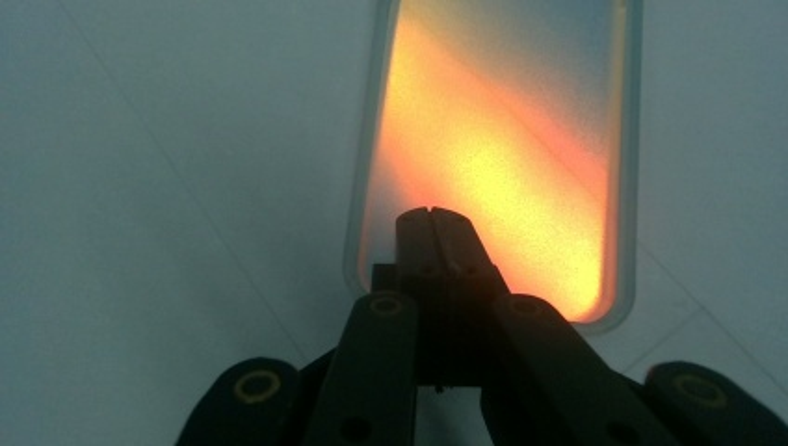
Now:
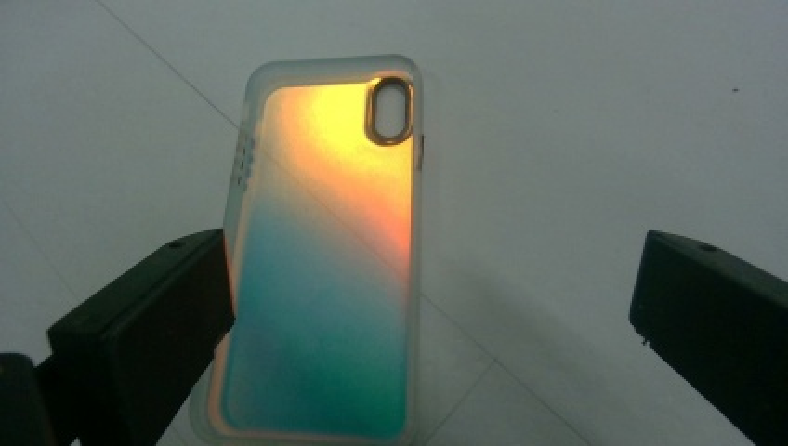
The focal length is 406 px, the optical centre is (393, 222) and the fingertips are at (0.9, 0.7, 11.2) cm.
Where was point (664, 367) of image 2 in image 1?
out of view
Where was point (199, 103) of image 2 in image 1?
out of view
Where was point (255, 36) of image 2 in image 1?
out of view
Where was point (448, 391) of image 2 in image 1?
[635, 337]
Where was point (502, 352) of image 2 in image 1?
[713, 301]
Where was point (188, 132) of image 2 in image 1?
out of view
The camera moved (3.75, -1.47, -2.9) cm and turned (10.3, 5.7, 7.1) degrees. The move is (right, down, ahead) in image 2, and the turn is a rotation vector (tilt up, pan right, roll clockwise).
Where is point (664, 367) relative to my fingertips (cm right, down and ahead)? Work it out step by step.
Match in image 1: out of view, so can't triangulate
Estimated depth ~ 13.1 cm
Right of the camera ~ 8.9 cm
Down from the camera ~ 4.7 cm
From the fingertips = (right, down, depth) - fingertips = (8.9, 4.7, 13.1) - (0.9, 0.7, 11.2) = (8.0, 4.0, 1.9) cm
Between the fingers? no
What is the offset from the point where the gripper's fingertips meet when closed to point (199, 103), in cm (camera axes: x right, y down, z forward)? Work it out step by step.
Match in image 1: out of view, so can't triangulate
Estimated depth ~ 18.0 cm
Right of the camera = (x - centre x) * depth / focal length = (199 - 393) * 18.0 / 406 = -8.6 cm
Down from the camera = (y - centre y) * depth / focal length = (103 - 222) * 18.0 / 406 = -5.3 cm
From the fingertips = (right, down, depth) - fingertips = (-8.6, -5.3, 18.0) - (0.9, 0.7, 11.2) = (-9.5, -6.0, 6.8) cm
Between the fingers? no
